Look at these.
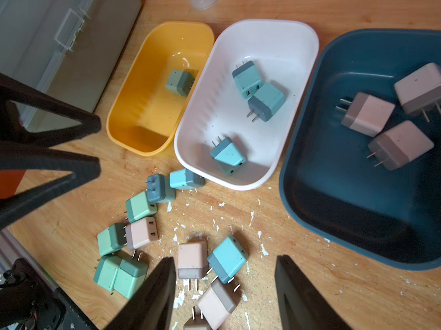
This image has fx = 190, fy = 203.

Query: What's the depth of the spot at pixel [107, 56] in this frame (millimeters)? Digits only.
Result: 465
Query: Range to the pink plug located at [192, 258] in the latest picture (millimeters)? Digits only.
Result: 278
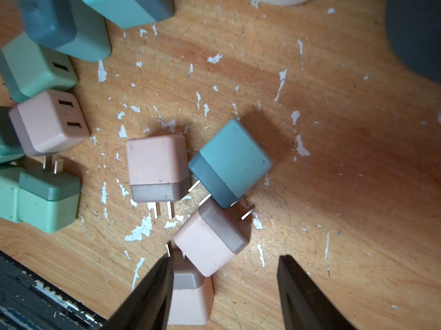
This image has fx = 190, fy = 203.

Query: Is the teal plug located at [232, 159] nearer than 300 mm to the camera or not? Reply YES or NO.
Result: YES
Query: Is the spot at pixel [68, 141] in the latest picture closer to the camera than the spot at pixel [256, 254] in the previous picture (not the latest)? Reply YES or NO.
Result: YES
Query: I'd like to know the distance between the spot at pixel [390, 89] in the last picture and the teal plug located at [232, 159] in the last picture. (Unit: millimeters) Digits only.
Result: 112
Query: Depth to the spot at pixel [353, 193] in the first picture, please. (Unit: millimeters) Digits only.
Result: 246
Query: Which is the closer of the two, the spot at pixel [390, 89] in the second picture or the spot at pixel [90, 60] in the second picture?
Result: spot at pixel [390, 89] in the second picture
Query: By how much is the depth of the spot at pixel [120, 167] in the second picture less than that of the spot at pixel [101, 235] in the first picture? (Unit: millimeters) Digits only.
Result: 175
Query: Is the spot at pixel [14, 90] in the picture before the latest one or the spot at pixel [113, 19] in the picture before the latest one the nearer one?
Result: spot at pixel [14, 90] in the picture before the latest one
